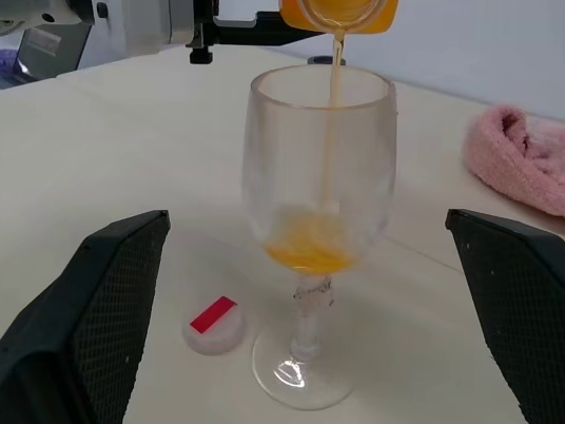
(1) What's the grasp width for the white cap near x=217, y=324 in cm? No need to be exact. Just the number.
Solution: 4
